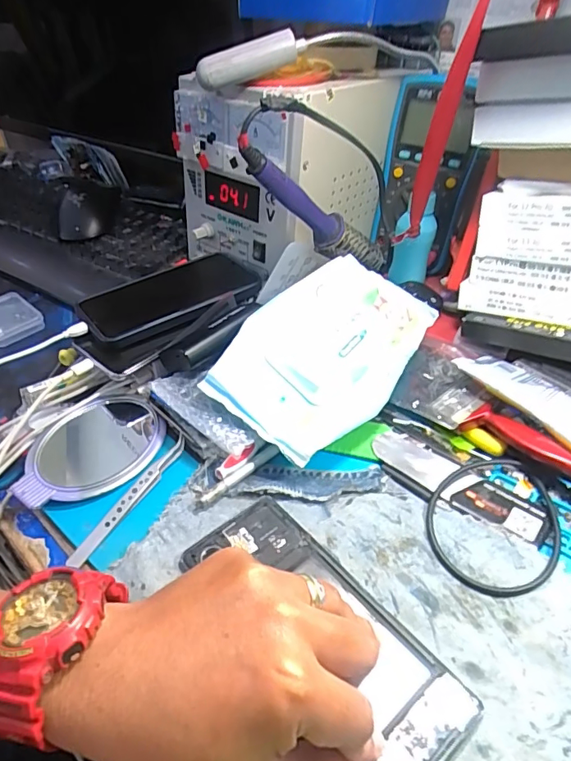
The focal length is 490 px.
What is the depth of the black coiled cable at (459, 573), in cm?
31.3
